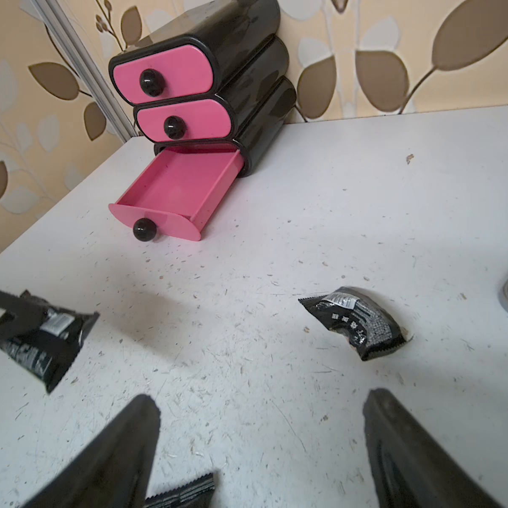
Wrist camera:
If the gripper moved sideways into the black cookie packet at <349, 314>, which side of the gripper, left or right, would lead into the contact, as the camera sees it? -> right
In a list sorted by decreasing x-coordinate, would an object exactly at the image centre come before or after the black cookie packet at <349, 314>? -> after
